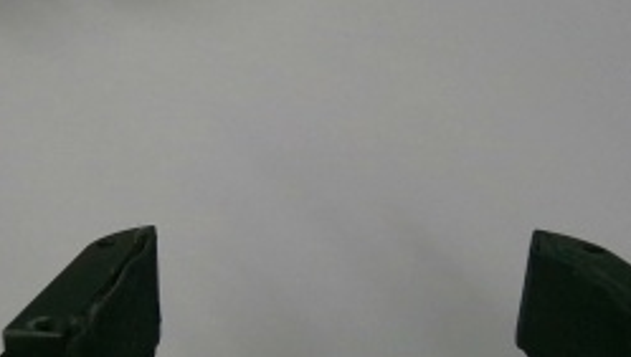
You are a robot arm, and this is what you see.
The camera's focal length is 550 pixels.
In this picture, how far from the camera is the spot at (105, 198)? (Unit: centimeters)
Its depth is about 22.0 centimeters.
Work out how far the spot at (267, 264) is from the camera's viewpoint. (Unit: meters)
0.199 meters.
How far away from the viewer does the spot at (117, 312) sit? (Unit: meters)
Close to 0.079 meters.
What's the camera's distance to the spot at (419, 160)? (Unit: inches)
Maybe 9.0 inches.
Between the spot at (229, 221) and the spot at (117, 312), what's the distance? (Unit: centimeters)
It's about 13.3 centimeters.
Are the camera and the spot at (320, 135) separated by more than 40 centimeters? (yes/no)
no
